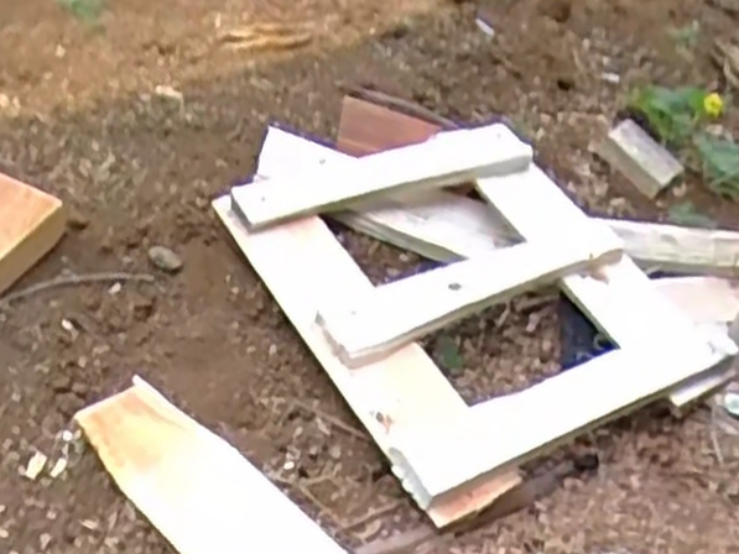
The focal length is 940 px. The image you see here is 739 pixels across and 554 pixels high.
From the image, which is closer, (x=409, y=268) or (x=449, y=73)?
(x=409, y=268)

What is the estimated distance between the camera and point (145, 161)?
1001 millimetres

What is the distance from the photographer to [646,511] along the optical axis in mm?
799

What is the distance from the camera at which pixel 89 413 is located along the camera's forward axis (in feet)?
2.348

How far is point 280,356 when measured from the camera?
836mm

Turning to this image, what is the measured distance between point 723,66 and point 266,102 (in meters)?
0.993

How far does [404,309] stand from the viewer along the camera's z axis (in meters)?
0.865

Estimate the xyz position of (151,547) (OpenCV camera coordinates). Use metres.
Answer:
(-0.152, 0.189, 0.664)

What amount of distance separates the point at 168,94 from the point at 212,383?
0.500 metres

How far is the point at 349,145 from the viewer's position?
3.493 ft

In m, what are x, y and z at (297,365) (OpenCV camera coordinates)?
(-0.063, 0.078, 0.831)

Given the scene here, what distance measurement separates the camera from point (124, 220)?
0.901 meters

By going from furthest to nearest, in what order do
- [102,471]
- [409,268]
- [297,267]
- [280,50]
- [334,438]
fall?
[280,50] → [409,268] → [297,267] → [334,438] → [102,471]

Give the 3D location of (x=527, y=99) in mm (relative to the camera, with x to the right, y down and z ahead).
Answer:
(245, -275, 1454)

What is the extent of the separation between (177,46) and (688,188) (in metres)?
0.757

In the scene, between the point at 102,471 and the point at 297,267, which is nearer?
the point at 102,471

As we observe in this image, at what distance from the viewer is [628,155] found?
130.6 cm

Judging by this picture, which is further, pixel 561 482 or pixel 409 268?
pixel 409 268

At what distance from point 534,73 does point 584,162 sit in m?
0.247

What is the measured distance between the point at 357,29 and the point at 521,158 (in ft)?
1.608

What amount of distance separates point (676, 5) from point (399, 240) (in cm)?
124.8

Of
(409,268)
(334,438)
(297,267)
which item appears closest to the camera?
(334,438)

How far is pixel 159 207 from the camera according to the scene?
929 millimetres
